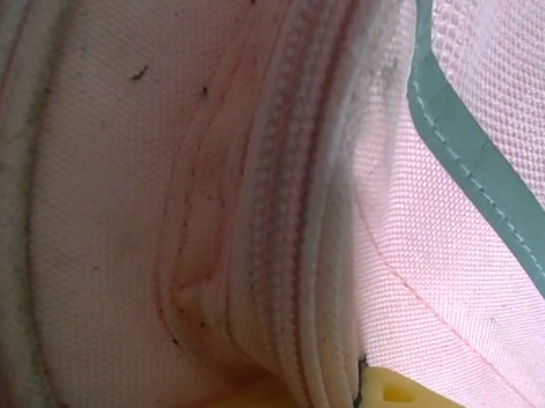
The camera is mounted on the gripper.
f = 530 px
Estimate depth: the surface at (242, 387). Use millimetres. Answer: 81 mm
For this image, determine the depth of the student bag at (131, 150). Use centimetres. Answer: 7.3 cm
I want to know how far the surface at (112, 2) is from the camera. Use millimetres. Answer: 68 mm
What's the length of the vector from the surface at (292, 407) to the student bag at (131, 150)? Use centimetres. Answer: 4.3 cm
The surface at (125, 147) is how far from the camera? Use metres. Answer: 0.072 m
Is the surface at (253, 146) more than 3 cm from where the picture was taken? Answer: Yes
